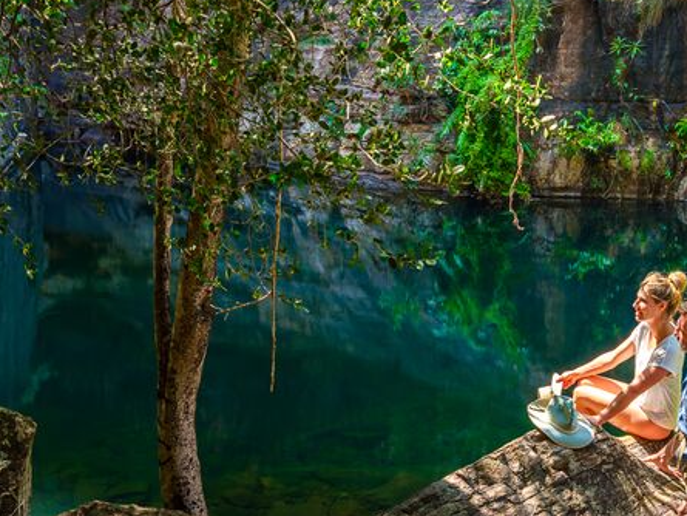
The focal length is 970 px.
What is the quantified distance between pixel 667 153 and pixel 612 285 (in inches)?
226

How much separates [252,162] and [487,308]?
466 inches

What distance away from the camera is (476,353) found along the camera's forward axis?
14.0m

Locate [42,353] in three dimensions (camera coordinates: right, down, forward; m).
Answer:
(-4.30, 1.36, 13.93)

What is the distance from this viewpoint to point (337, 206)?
14.5ft

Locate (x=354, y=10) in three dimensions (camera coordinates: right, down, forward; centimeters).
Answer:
(5, -112, 438)

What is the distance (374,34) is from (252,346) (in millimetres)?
10231

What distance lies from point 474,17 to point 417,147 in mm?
19158

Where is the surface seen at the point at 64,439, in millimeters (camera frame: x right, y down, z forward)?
(-2969, 1934, 10350)

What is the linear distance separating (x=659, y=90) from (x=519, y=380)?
11563 millimetres

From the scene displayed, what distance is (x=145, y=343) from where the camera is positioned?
46.5ft

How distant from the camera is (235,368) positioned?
13.2 m

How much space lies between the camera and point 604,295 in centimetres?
1616

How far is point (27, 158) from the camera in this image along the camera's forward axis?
4.90 m

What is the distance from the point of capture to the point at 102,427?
10.7 m

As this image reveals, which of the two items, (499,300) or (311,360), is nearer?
(311,360)

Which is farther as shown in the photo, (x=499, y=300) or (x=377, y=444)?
(x=499, y=300)

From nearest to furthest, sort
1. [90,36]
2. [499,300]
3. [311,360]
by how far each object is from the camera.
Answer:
1. [90,36]
2. [311,360]
3. [499,300]

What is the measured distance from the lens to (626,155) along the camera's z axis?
21053mm

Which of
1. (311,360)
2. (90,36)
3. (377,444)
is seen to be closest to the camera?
(90,36)

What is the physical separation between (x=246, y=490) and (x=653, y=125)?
15.6m

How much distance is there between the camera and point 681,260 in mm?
17266
